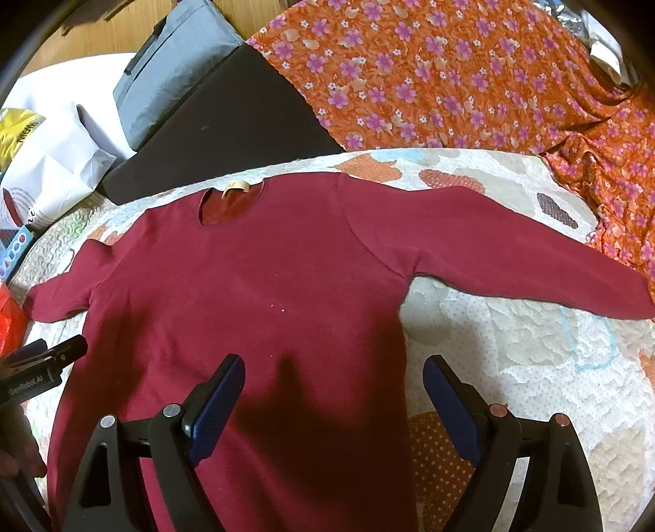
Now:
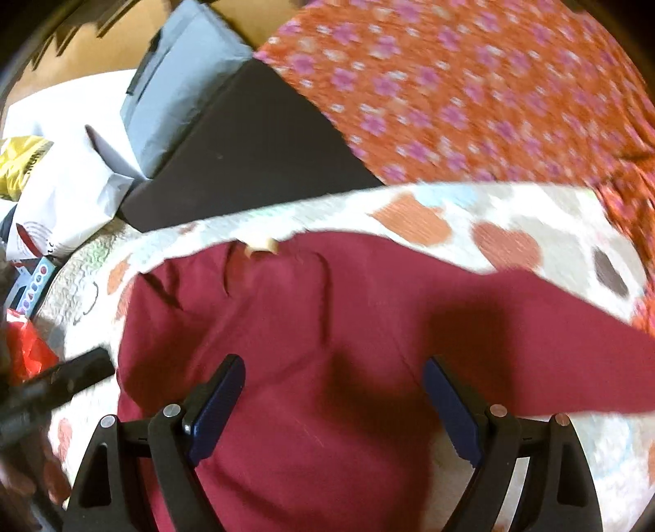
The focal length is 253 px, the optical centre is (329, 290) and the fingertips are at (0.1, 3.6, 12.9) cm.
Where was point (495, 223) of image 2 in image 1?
[442, 171]
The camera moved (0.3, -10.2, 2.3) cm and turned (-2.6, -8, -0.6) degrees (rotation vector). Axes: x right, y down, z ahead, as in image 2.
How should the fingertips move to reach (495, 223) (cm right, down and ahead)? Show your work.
Match in image 1: (442, 171)
Lens distortion: too large to triangulate
Depth by eye: about 25.4 cm
Right of the camera: about 20.4 cm
Down from the camera: about -8.2 cm
Offset = (right, down, depth) - fingertips = (20.4, -8.2, 25.4) - (0.1, 3.6, 12.9) = (20.3, -11.8, 12.5) cm
Between the fingers? no
